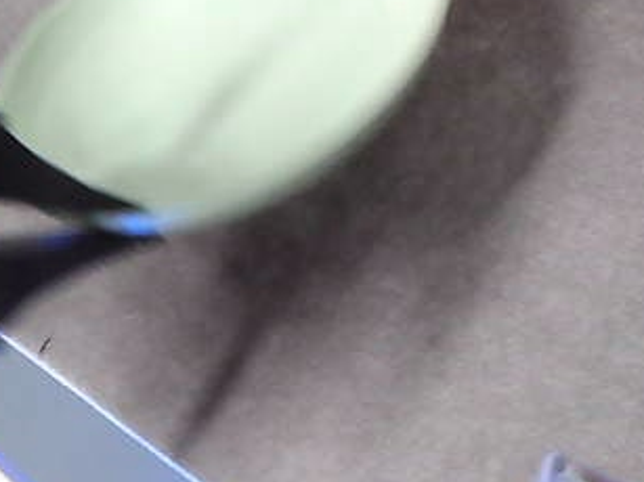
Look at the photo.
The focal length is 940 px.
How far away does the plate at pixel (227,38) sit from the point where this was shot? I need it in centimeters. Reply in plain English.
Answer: The camera is 45.0 centimeters from the plate at pixel (227,38).
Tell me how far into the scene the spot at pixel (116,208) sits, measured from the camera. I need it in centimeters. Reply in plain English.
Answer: Somewhere near 32.8 centimeters.
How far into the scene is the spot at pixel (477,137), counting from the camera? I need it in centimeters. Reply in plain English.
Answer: Roughly 40.4 centimeters from the viewpoint.
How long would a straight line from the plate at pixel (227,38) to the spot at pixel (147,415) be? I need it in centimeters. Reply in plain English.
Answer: Best guess: 18.0 centimeters.
